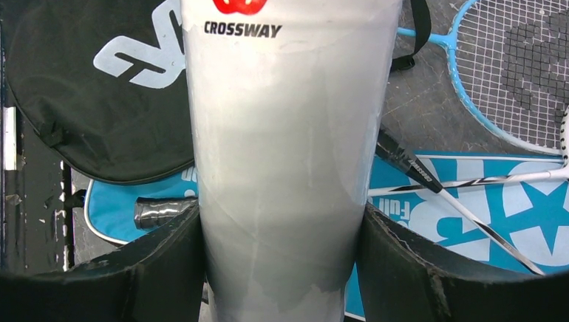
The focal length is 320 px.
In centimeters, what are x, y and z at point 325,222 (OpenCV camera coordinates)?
(1.3, 1.9, 9.7)

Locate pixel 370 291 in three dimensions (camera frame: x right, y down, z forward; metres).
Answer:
(0.030, 0.046, 0.111)

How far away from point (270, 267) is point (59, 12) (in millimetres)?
337

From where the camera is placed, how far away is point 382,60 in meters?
0.09

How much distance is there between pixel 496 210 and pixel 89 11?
438 mm

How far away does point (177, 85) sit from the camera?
0.32 metres

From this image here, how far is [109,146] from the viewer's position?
0.968 ft

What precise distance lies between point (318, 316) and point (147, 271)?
0.07m

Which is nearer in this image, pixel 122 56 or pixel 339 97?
pixel 339 97

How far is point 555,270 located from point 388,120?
213mm

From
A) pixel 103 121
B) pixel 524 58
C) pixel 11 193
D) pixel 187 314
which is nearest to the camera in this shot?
pixel 187 314

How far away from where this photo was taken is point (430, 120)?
345 mm

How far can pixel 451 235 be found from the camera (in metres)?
0.30

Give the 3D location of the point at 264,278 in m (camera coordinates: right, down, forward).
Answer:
(-0.006, 0.038, 0.103)

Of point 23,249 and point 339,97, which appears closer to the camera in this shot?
point 339,97

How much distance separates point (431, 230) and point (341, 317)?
0.21m

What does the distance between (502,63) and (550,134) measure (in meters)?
0.09

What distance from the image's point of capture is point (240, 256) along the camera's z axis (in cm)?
10.3

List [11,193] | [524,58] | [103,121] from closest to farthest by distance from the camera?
[103,121] → [11,193] → [524,58]

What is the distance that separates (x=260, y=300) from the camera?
0.354 ft

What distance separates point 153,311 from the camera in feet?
0.26

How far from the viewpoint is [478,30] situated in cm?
35.0

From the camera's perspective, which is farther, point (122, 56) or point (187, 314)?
point (122, 56)
